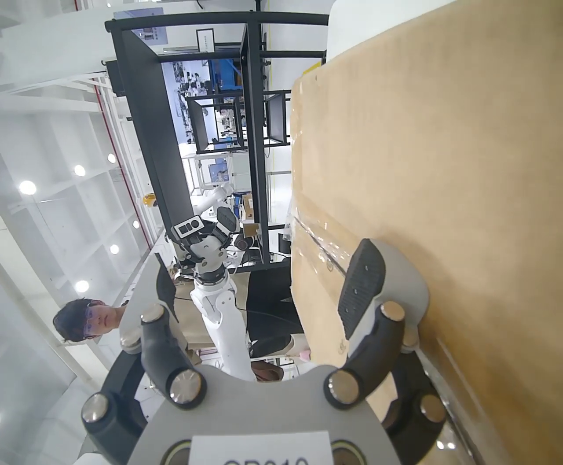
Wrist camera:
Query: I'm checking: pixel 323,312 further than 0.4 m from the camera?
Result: No.
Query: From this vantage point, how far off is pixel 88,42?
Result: Roughly 2.46 m from the viewpoint.
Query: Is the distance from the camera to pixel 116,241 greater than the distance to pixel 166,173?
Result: Yes.
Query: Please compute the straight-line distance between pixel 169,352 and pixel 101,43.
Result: About 4.17 m.
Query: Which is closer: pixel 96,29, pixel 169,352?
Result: Pixel 169,352, by the look of it.
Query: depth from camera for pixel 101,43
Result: 2.50 m or so.
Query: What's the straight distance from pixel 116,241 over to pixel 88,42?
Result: It's about 3.61 m.
